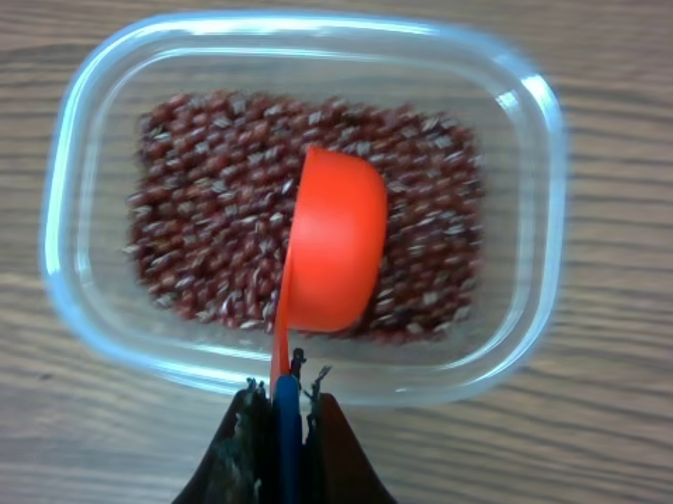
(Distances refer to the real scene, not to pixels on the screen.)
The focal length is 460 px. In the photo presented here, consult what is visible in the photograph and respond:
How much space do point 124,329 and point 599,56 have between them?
0.256 meters

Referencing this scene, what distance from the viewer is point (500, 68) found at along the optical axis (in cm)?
21.8

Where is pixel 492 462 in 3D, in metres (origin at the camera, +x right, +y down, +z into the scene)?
(0.067, 0.091, 0.203)

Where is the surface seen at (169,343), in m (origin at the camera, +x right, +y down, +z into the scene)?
(-0.079, 0.043, 0.208)

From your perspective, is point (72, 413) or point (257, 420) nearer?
point (257, 420)

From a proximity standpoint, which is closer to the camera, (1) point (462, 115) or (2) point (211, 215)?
(2) point (211, 215)

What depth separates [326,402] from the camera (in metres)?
0.085

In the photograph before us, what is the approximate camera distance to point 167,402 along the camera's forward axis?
0.676 feet

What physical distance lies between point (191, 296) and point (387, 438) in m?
0.106

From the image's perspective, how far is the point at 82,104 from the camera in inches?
5.53

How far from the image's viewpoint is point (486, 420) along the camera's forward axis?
205 millimetres

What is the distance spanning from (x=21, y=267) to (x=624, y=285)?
281 mm

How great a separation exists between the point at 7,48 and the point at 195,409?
0.682ft

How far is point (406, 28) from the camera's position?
219 mm

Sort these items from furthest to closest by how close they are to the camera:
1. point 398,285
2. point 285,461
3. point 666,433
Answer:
point 666,433, point 398,285, point 285,461

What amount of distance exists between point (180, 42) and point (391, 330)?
126mm

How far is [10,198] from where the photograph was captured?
0.215 m

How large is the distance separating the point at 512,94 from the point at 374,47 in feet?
0.223

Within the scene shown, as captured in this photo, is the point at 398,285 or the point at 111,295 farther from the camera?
the point at 111,295

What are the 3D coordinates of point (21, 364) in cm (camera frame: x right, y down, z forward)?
(-15.2, 5.4, 20.8)

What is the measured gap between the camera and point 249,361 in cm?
20.7

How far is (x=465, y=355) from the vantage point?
0.207 m

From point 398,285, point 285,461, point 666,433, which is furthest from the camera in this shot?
point 666,433
